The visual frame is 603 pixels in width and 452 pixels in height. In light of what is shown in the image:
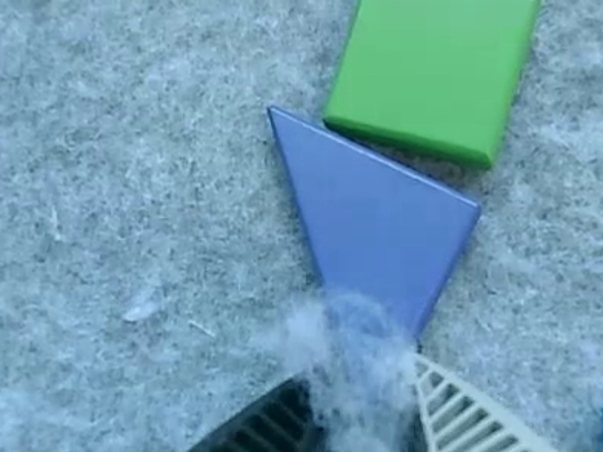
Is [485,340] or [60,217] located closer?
[485,340]

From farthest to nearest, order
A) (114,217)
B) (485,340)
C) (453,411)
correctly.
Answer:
(114,217) → (485,340) → (453,411)

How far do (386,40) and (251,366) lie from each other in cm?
6.9

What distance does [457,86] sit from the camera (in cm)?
13.1

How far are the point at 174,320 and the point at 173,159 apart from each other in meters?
0.034

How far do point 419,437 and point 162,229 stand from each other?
0.233 feet

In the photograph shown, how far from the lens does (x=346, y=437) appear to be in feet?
0.372

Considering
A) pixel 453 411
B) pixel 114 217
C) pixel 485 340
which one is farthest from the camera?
pixel 114 217

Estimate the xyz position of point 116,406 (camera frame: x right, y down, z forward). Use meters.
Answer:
(-0.037, 0.036, 0.142)

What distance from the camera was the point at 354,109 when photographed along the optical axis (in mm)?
135

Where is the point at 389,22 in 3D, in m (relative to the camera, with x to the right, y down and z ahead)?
(0.017, -0.039, 0.136)

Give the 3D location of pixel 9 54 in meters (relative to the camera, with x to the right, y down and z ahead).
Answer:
(-0.063, -0.037, 0.163)

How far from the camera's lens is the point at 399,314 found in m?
0.126

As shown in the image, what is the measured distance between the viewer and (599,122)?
134 mm

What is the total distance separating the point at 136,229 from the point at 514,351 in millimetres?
81

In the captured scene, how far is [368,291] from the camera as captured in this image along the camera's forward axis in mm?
128

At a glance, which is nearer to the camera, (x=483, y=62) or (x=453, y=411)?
(x=453, y=411)

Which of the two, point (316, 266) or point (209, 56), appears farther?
point (209, 56)

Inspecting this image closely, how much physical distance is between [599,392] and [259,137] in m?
0.084

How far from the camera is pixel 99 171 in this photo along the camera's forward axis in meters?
0.153

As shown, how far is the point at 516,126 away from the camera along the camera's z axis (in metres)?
0.137

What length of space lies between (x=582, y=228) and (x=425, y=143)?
0.035 meters

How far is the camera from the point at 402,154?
0.139m
